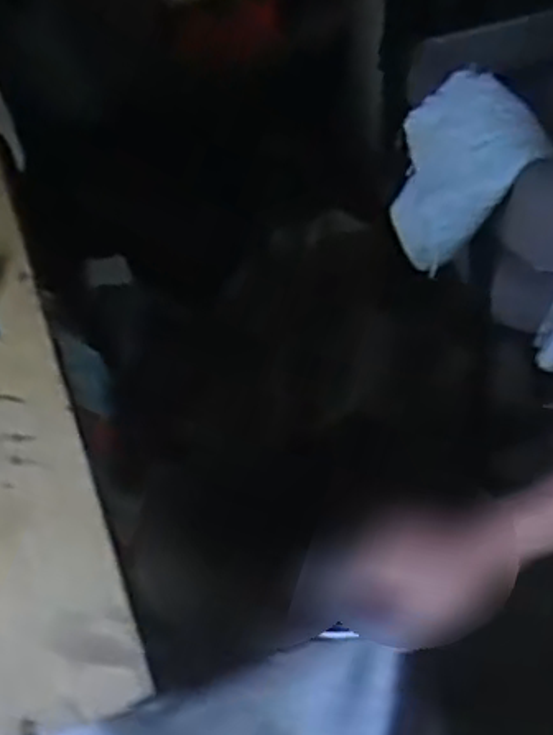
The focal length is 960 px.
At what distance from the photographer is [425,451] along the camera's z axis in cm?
166.5

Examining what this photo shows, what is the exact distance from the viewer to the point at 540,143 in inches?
43.23

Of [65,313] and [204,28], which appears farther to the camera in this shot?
[65,313]

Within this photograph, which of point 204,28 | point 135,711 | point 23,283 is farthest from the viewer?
point 204,28

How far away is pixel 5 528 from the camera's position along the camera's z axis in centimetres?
75.5

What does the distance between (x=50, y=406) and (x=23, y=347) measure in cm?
6.9

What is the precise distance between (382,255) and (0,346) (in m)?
1.105

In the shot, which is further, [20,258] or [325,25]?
[325,25]

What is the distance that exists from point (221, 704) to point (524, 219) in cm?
67.9

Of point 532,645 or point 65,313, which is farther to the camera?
point 65,313

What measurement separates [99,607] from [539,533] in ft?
1.077

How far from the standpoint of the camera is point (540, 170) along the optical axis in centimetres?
108.4

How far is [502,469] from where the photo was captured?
1618mm

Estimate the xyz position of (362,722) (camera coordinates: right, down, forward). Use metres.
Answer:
(0.063, 0.260, 0.687)

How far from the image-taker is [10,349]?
0.862m

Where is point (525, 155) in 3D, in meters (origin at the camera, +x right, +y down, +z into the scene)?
(0.283, -0.240, 1.088)

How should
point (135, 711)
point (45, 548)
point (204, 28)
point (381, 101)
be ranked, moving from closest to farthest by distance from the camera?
point (135, 711), point (45, 548), point (204, 28), point (381, 101)

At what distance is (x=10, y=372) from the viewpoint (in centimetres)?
84.4

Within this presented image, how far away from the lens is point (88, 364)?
5.459 ft

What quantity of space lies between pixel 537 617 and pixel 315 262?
2.679 ft

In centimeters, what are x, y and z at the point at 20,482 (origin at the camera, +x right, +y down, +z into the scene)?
(-20.8, 9.4, 78.3)

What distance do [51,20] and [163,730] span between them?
97.7cm

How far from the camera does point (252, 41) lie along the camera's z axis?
1.349 m
